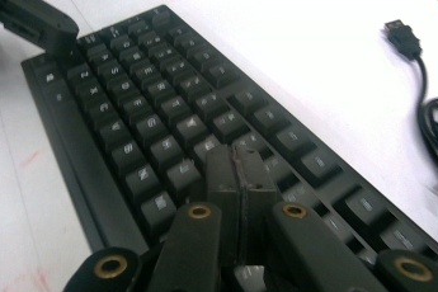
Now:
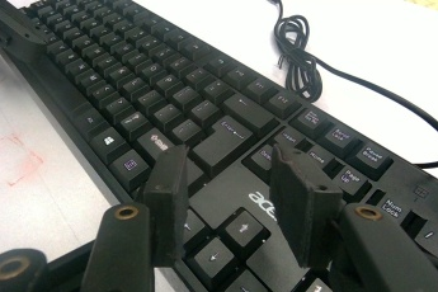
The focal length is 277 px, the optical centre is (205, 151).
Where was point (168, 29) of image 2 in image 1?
[271, 115]
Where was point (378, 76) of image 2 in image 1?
out of view
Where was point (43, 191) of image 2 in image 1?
out of view
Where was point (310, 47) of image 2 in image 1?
out of view
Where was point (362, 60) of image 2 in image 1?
out of view
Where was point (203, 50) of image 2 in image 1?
[331, 170]
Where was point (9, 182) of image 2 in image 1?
out of view
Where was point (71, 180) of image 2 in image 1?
out of view
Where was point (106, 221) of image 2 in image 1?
on the gripper
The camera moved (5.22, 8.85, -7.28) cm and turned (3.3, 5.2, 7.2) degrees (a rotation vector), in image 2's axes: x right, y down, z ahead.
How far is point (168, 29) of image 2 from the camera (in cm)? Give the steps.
Match in image 1: (271, 115)
Lens distortion: small
Corrected for the turn = (271, 115) rotated by (-3.3, -5.2, -7.2) degrees = (241, 125)
Parallax in y = 125 − 29 = 96 px
Pixels from centre = 125 − 151 = -26 px
Depth = (focal length × move down − pixels from centre × move ahead) ÷ parallax = (277 × 8.85 − (-26) × (-7.28)) ÷ 96 = (2451.45 − 189.28) ÷ 96 = 2262.17 ÷ 96 = 23.6 cm
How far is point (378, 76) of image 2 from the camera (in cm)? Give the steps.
Match in image 1: out of view, so can't triangulate
Depth by eye ≈ 22.3 cm
